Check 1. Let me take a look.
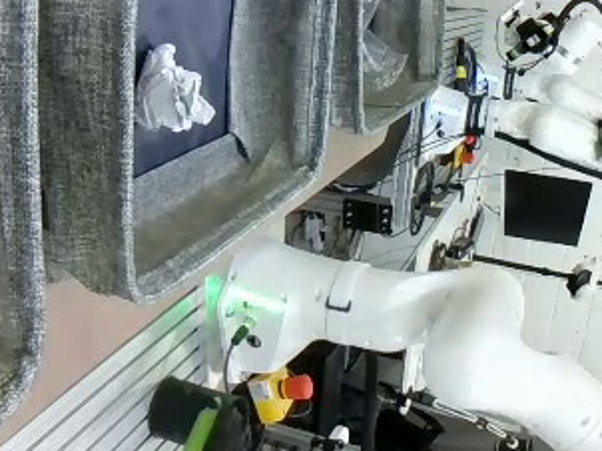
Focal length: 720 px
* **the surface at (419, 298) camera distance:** 91.4 cm.
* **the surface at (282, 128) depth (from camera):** 61.2 cm.
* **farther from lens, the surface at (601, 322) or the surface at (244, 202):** The surface at (601, 322).
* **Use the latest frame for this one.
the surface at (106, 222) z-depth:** 35.7 cm.
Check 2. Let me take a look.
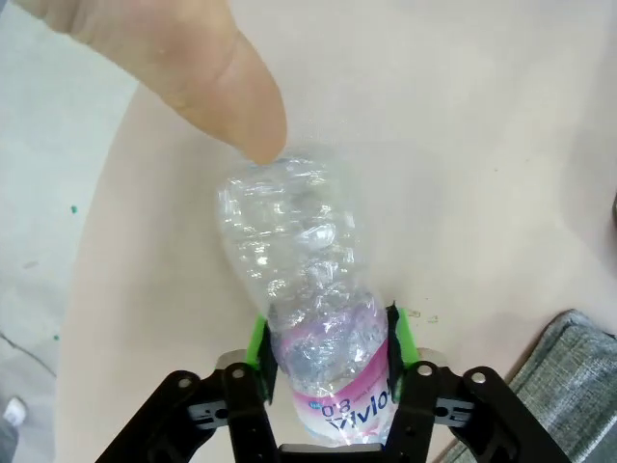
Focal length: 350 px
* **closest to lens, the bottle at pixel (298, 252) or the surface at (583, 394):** The bottle at pixel (298, 252).
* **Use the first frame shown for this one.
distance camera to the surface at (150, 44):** 46.8 cm.
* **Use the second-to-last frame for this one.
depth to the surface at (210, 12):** 52.8 cm.
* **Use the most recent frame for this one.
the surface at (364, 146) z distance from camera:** 14.8 cm.
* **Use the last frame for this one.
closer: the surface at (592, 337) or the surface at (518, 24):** The surface at (518, 24).
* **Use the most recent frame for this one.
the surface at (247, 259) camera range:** 12.7 cm.
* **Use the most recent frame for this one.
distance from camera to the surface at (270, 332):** 13.1 cm.
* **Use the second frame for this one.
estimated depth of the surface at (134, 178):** 13.9 cm.
